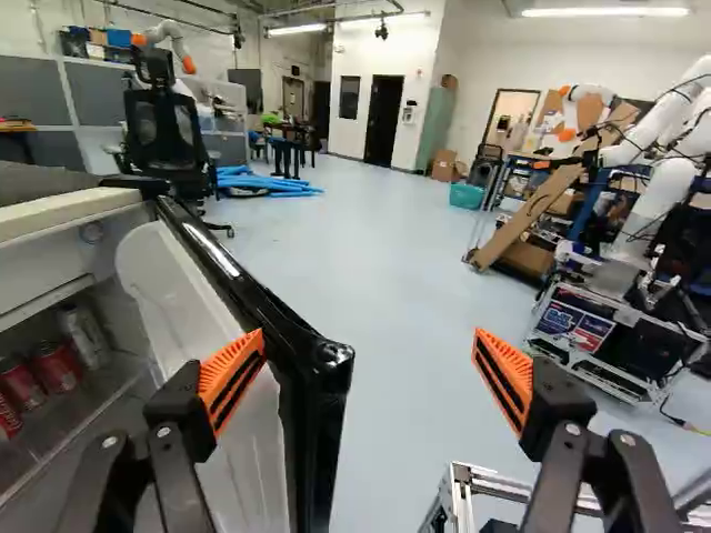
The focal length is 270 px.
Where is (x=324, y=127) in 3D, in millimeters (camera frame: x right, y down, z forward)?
(-1304, -4705, 8323)

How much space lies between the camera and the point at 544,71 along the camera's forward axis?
18.682 feet

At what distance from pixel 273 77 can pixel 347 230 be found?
7659 millimetres

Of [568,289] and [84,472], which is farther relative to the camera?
[568,289]

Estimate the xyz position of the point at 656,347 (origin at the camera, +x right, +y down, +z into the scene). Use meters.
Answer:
(1.164, 0.283, 1.035)

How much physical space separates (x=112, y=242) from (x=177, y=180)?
1643mm

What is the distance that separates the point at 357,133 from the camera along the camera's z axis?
295.22 inches

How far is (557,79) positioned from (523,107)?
77.3cm

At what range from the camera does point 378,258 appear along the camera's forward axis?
7.305 ft

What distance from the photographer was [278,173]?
4033 mm

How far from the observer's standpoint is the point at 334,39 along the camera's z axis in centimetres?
701.2

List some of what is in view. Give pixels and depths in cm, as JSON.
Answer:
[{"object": "silver can", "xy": [84, 337], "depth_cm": 52.6}, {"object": "shelf", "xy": [92, 416], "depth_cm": 50.3}]

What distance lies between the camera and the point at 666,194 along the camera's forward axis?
1.008 m

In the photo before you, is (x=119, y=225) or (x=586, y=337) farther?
(x=586, y=337)

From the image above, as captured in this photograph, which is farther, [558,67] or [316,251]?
[558,67]

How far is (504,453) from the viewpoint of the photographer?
93.7 centimetres

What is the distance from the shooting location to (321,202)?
346.2 cm

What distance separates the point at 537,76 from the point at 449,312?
7049 millimetres
